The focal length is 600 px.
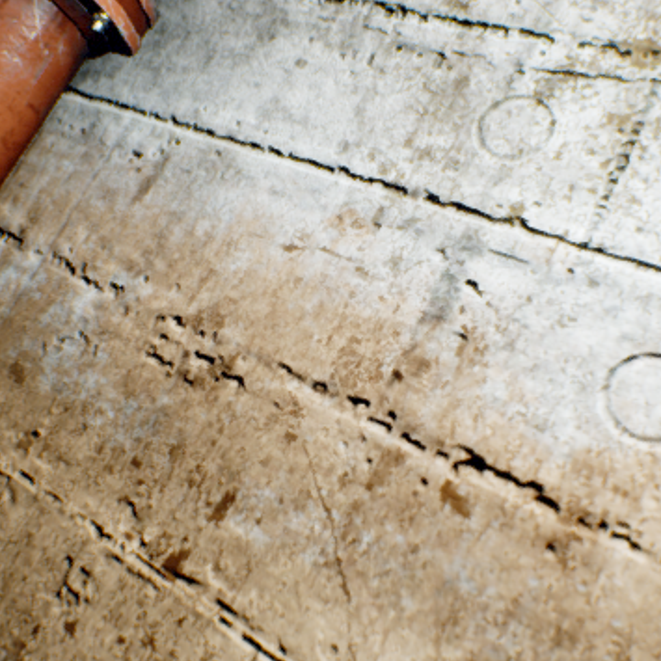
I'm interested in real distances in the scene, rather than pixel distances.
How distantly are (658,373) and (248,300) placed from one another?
60cm

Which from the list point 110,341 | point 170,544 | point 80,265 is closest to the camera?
point 170,544

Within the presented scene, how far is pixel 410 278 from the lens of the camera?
0.89m

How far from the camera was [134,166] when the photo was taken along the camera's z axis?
1.14 m

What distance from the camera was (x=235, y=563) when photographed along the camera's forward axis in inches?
32.4

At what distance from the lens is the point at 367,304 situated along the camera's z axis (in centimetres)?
90

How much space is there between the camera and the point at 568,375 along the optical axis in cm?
78

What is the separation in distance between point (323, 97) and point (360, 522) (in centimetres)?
72

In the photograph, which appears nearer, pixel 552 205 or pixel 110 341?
pixel 552 205

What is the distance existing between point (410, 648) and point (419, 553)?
0.36ft

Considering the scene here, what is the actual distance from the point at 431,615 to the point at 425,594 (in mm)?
24

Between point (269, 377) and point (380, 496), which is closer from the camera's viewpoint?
point (380, 496)

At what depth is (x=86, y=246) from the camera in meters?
1.11

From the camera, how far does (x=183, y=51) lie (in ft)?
3.97

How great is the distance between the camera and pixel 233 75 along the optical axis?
1.14 meters

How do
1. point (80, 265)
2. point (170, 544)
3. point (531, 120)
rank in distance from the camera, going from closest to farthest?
point (170, 544) → point (531, 120) → point (80, 265)

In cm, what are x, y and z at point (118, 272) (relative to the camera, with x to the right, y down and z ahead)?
(-38, -10, 106)

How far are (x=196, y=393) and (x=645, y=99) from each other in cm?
80

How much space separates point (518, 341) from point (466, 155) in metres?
0.32

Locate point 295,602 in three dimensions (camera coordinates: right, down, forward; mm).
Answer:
(-47, 360, 782)

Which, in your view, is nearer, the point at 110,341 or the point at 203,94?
the point at 110,341

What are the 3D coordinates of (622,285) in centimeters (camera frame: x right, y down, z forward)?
(39, -6, 80)

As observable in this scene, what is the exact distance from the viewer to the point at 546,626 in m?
0.69
